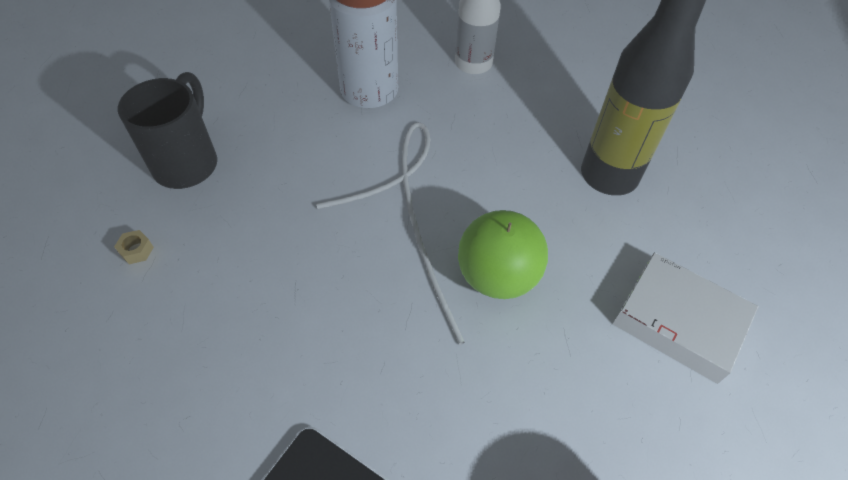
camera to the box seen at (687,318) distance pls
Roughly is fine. 0.49 meters
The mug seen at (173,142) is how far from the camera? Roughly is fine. 0.54 meters
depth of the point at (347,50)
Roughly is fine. 0.59 meters
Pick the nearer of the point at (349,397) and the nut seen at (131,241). the point at (349,397)
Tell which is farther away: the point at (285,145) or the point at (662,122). the point at (285,145)
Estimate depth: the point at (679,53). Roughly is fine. 0.46 meters
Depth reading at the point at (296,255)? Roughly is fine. 0.55 meters
